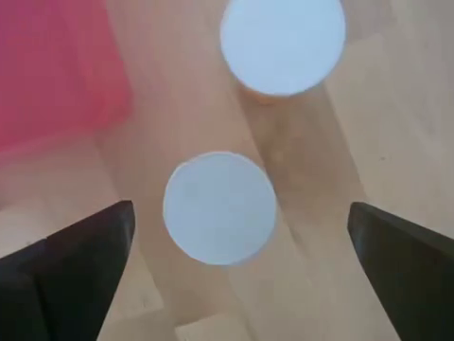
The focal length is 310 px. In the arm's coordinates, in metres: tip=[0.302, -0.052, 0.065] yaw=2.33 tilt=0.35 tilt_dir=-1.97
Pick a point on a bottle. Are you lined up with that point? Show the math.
Bottle: at (220, 206)
Spot straight below the gripper: (244, 216)
Offset right in the image ≈ -0.009 m
Offset up in the image ≈ 0.003 m
Image right, in the arm's axes = (cos(yaw), sin(yaw)) = (cos(2.33), sin(2.33)) = (-0.688, 0.725)
Image up, in the arm's axes = (-sin(yaw), cos(yaw)) = (-0.725, -0.688)
Move = offset right × image right + offset up × image up = -0.009 × (-0.688, 0.725) + 0.003 × (-0.725, -0.688) = (0.004, -0.009) m
Target = tip + move = (0.302, -0.052) + (0.004, -0.009) = (0.306, -0.061) m
Length of the move = √(0.004² + (-0.009)²) = 0.010 m
Lined up (within 0.02 m)? 0.010 < 0.02, so yes
